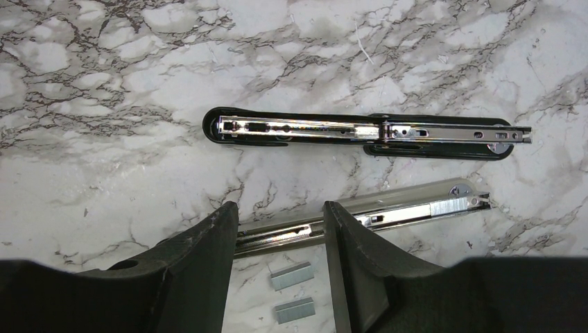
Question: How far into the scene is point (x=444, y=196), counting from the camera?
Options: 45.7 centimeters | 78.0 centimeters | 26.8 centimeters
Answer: 26.8 centimeters

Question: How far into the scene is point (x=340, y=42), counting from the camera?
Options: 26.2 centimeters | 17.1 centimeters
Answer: 26.2 centimeters

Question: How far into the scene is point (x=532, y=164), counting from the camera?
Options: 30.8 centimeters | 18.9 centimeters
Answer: 30.8 centimeters

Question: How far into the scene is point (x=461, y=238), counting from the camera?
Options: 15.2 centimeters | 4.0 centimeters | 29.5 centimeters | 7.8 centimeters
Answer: 29.5 centimeters

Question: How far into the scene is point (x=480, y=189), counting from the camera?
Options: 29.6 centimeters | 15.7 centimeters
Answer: 29.6 centimeters

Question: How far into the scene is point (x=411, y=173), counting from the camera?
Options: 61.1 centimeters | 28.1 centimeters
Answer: 28.1 centimeters

